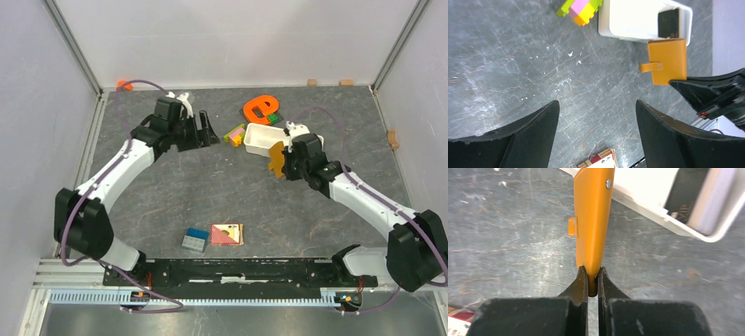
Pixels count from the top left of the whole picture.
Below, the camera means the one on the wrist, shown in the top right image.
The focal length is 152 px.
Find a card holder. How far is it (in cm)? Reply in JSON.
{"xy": [668, 61], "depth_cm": 31.5}
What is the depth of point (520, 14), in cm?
25.4
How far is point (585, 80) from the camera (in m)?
0.332
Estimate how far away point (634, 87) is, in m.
0.411
